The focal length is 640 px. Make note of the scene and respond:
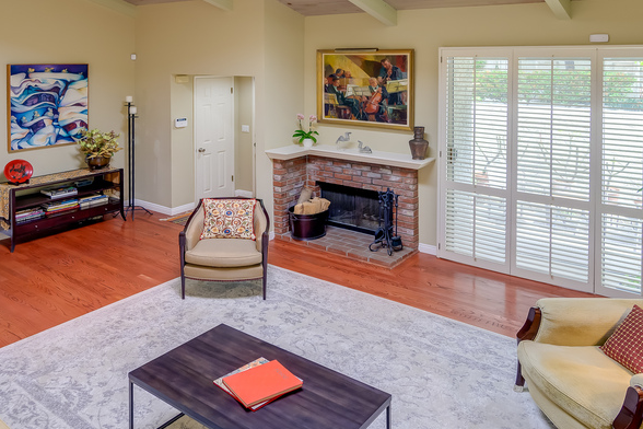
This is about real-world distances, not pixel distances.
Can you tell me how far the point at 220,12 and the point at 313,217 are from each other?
2.52 m

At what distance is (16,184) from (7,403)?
373cm

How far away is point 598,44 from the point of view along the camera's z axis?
5.56m

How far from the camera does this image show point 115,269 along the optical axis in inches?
242

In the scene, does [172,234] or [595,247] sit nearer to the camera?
[595,247]

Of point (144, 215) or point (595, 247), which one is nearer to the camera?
point (595, 247)

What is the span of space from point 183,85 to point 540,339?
228 inches

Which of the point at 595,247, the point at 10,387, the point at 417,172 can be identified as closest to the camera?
the point at 10,387

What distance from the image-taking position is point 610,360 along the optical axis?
3.60m

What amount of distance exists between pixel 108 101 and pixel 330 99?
2.83 meters

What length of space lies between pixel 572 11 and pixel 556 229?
187cm

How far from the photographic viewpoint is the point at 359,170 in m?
7.30

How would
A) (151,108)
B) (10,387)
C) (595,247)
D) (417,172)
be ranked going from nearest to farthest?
(10,387)
(595,247)
(417,172)
(151,108)

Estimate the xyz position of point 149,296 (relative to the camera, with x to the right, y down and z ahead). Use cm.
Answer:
(-151, 72, 550)

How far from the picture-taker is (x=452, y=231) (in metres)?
6.70

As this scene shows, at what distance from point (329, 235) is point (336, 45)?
2150 mm

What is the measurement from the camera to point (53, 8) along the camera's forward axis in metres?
7.19

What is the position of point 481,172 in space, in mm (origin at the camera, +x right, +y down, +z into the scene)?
(1535, -395, 6359)

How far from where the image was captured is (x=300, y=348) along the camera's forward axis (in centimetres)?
458

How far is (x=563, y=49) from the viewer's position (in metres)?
5.66

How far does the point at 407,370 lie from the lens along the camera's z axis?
429 cm

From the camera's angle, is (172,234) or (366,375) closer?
(366,375)

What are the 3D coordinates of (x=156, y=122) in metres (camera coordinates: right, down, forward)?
(-2.11, -1.17, 8.15)
